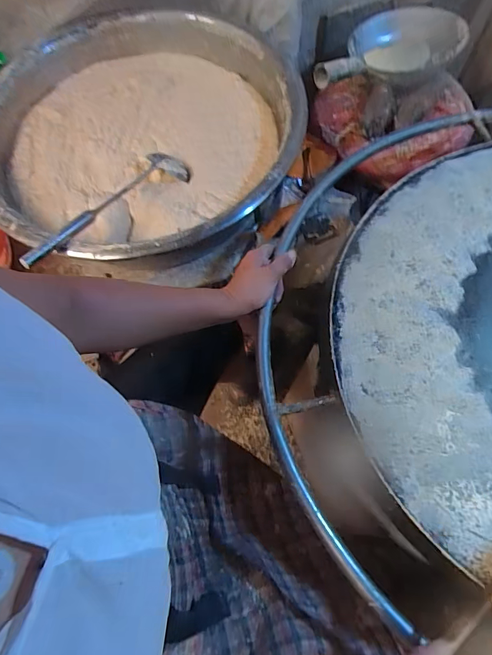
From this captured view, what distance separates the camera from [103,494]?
28.2cm

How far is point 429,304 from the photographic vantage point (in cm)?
52.2

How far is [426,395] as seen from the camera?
18.81 inches

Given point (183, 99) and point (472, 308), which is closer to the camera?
point (472, 308)

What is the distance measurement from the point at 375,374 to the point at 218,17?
794 millimetres

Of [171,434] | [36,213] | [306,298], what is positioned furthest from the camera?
[306,298]

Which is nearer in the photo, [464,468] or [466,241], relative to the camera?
[464,468]

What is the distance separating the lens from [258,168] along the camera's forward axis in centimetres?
76.2

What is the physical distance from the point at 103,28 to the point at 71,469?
0.952m

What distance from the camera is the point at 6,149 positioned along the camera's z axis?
81.8 centimetres

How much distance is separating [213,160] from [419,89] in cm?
44.4

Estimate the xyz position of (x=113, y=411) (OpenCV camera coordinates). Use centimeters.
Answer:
(-10.0, 6.3, 30.9)

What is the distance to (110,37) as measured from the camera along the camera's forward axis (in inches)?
34.32

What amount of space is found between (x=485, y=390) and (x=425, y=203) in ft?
0.898

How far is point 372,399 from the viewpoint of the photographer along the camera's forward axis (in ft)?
1.576

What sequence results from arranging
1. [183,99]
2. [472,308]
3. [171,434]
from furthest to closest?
[183,99], [171,434], [472,308]

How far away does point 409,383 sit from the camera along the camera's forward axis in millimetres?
485

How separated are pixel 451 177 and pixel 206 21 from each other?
608 mm

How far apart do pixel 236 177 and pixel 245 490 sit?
0.552 meters

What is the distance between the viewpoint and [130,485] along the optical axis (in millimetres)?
304

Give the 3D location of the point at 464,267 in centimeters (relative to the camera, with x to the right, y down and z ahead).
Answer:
(28.8, -7.9, 54.0)

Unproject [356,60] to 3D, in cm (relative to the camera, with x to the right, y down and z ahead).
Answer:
(21.4, -51.7, 79.2)
